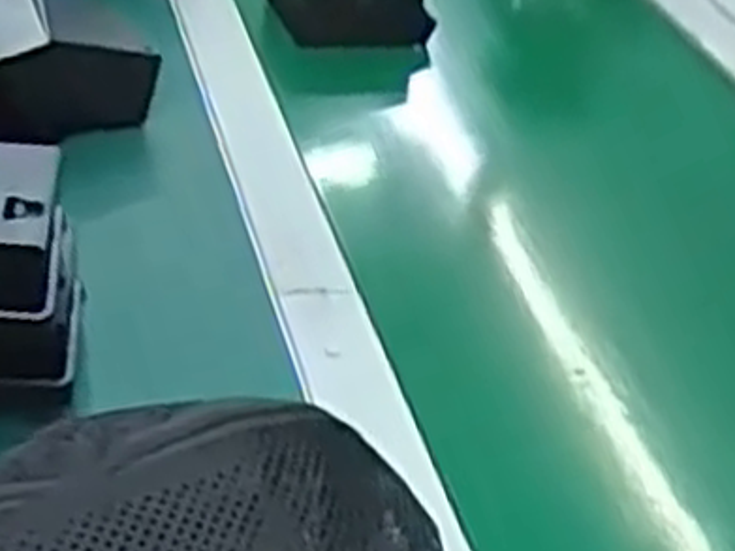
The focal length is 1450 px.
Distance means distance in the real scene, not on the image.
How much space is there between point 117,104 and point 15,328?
10.03 inches

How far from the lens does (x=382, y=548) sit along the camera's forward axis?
1.460 feet

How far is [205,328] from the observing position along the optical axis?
878 millimetres

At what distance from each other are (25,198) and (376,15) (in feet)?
1.433

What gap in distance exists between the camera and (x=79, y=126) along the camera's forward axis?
77.7 centimetres

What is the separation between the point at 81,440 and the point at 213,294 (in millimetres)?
458

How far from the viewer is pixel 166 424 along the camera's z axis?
413 mm

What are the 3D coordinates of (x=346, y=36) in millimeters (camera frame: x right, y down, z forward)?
(-14, -156, 963)

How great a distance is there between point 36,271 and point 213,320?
36.4 cm

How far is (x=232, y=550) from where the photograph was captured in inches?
15.57

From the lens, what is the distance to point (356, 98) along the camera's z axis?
93.3cm

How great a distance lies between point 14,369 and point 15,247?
0.054 meters

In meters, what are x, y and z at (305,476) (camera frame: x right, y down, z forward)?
(-0.018, 0.059, 0.427)

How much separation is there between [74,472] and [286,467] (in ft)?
0.213

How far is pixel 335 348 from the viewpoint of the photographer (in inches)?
27.84

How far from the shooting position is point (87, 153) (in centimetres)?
76.8

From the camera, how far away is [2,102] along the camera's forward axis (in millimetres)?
762

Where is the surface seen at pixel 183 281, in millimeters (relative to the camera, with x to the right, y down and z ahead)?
(-110, 3, 860)
